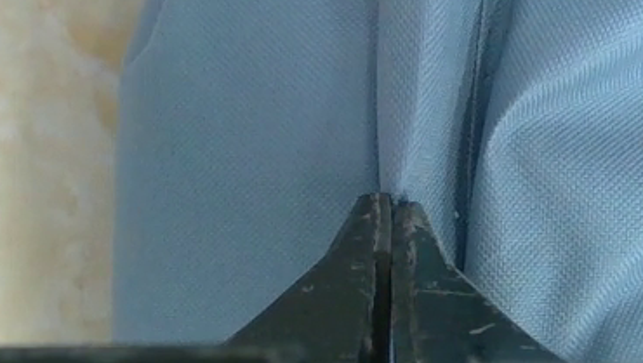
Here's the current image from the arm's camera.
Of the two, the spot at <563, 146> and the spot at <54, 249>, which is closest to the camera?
spot at <563, 146>
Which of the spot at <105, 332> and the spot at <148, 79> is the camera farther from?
spot at <105, 332>
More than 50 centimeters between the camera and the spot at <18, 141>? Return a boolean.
False
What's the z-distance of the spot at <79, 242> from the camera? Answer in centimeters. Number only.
24.3
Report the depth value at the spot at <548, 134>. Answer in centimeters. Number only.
15.4
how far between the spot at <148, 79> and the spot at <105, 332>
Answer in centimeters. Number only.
10.5
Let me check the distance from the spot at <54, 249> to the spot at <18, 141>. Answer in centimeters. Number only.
3.5
